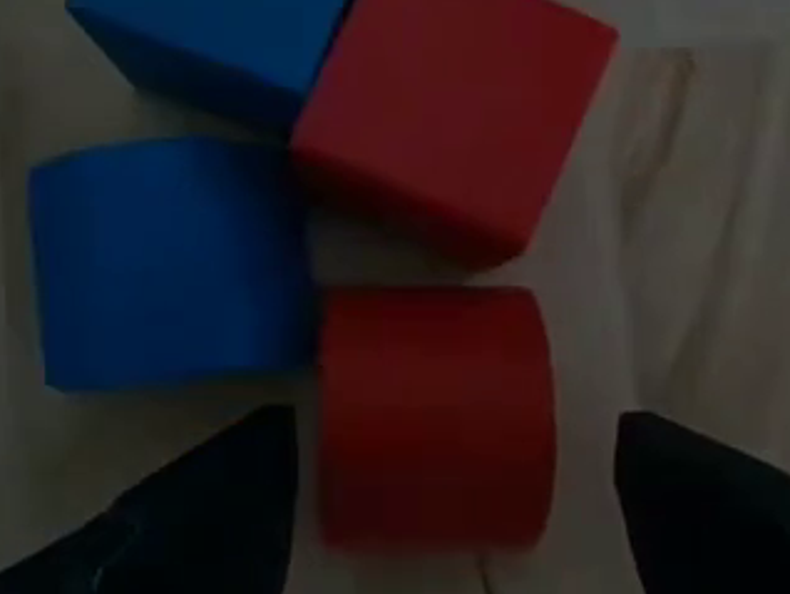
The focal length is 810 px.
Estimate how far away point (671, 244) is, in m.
0.13
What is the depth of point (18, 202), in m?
0.12
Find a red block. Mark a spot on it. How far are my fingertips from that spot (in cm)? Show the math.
Where the fingertips would meet: pixel (469, 440), depth ≈ 10.9 cm
Red block: pixel (440, 120), depth ≈ 9.7 cm
Ahead = object depth - fingertip depth = 9.7 - 10.9 = -1.2 cm
Right of the fingertips ≈ -0.5 cm
Down from the fingertips ≈ -4.0 cm
Total distance = √(ahead² + right² + down²) = √((-1.2)² + (-0.5)² + (-4.0)²) = 4.2 cm
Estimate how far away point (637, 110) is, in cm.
12.8
